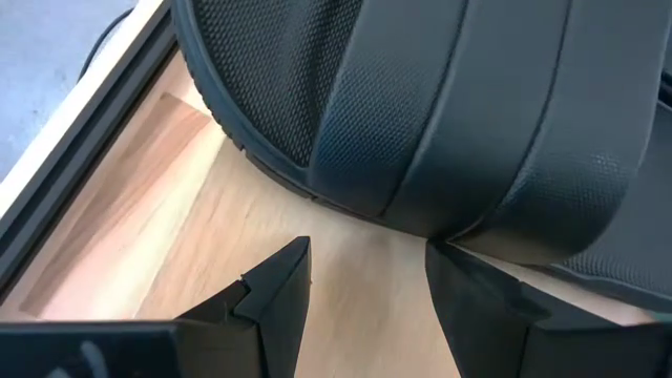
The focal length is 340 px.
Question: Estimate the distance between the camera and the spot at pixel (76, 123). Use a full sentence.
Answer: The depth of the spot at pixel (76, 123) is 22.7 centimeters.

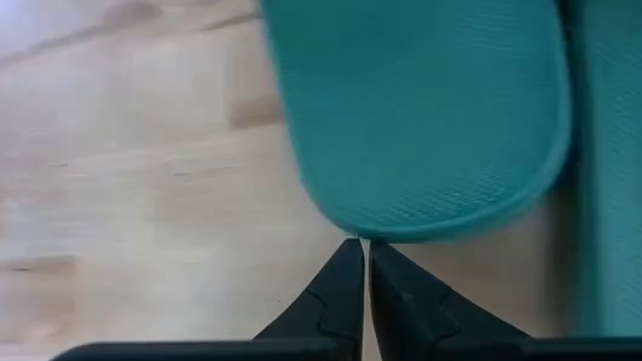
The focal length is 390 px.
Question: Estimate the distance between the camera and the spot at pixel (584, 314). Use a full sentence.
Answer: The depth of the spot at pixel (584, 314) is 10.0 centimeters.

